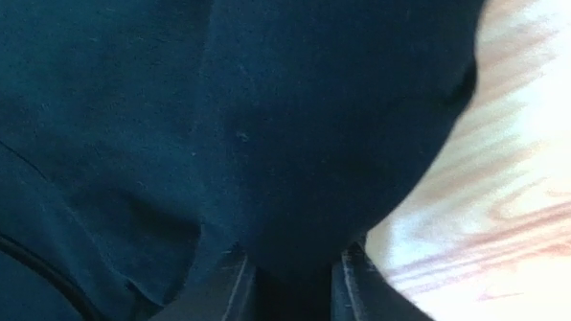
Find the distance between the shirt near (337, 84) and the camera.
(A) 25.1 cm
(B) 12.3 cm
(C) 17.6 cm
B
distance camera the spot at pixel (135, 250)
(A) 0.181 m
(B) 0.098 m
A
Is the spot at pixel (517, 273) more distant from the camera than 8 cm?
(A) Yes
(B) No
A
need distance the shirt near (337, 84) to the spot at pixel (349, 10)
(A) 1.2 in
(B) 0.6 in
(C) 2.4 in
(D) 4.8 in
B
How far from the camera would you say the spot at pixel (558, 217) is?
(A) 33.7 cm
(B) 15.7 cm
B
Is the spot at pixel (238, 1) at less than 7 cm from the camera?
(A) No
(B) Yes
A
